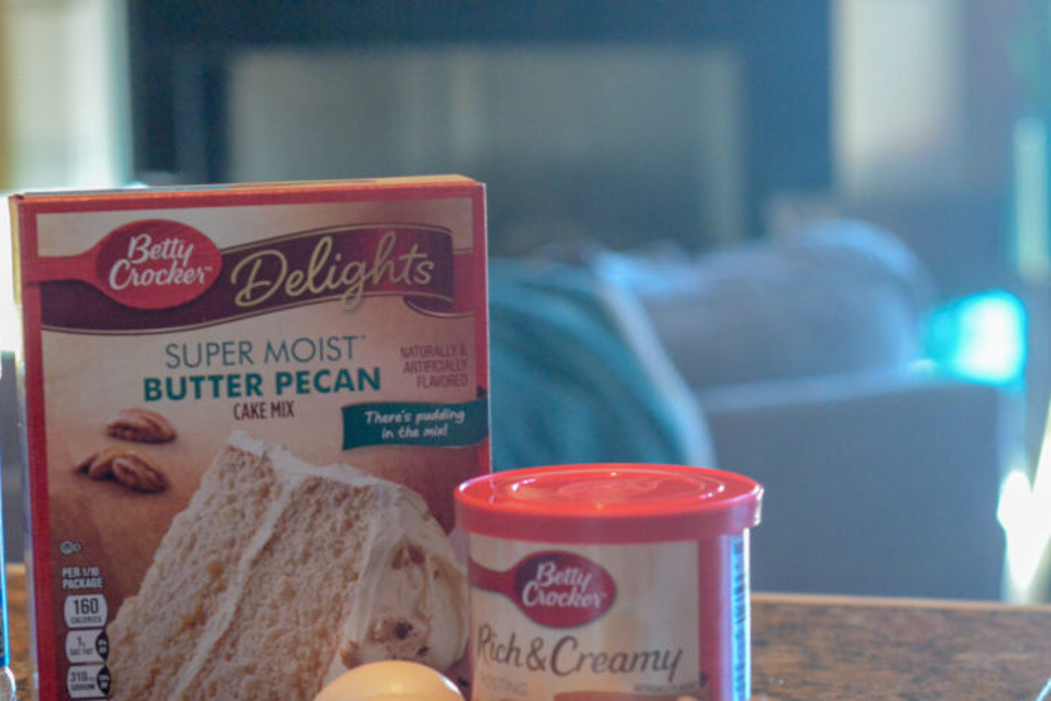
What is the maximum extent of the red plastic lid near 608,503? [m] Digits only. 0.087
